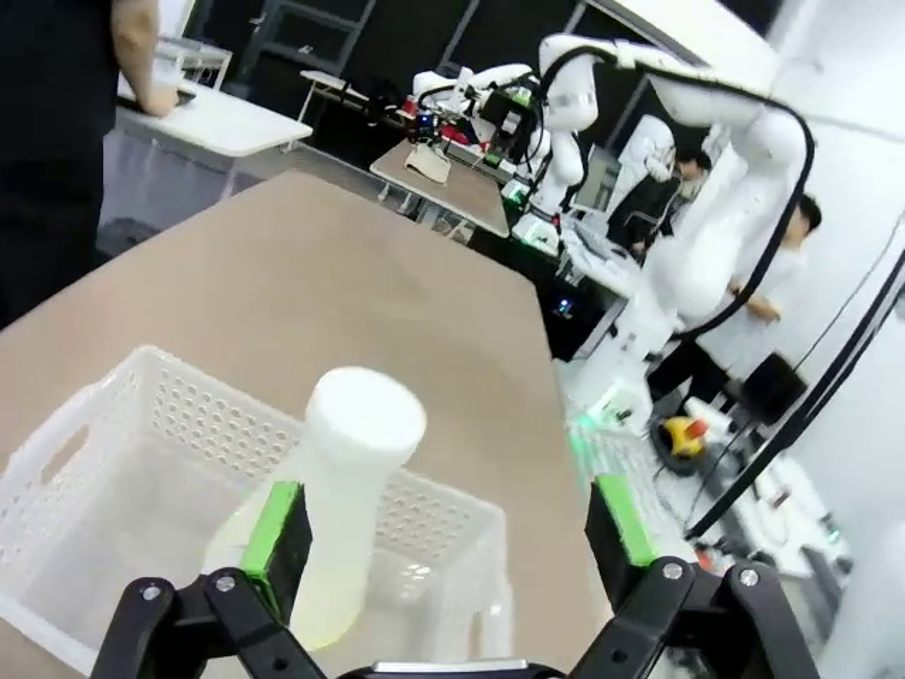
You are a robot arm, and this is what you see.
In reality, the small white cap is 2.0 inches wide.
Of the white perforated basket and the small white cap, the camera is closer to the small white cap.
